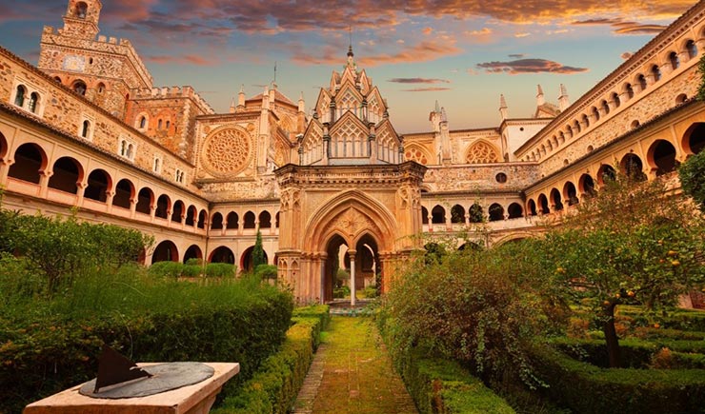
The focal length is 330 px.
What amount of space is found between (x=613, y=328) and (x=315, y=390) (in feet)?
18.8

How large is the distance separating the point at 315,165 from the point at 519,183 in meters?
22.4

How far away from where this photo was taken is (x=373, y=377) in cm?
704

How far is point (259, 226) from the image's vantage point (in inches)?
1184

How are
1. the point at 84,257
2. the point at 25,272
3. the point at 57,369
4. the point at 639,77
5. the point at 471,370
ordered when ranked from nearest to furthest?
the point at 57,369, the point at 25,272, the point at 471,370, the point at 84,257, the point at 639,77

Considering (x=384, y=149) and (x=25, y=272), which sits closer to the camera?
(x=25, y=272)

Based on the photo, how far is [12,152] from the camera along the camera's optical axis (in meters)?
14.8

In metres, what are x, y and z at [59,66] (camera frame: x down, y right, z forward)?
(-14.07, -29.23, 32.50)

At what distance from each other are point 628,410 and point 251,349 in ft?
18.5

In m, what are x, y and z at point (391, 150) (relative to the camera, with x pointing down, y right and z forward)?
(-2.84, 1.95, 16.44)

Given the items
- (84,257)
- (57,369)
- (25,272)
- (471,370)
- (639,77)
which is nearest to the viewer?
(57,369)

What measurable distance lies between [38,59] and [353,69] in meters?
34.9

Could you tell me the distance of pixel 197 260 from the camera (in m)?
22.9

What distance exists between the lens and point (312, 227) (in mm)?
14445

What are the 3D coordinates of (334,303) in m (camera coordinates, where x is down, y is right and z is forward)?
(5.24, -0.96, 17.75)

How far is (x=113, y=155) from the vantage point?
19938 millimetres

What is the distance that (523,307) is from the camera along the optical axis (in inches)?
185

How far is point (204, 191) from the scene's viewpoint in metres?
32.2

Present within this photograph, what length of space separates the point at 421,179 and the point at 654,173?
12044 millimetres

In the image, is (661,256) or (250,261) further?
(250,261)

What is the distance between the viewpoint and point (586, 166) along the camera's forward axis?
2080 cm

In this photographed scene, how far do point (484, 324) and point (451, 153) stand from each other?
36369 millimetres

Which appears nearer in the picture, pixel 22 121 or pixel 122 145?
pixel 22 121
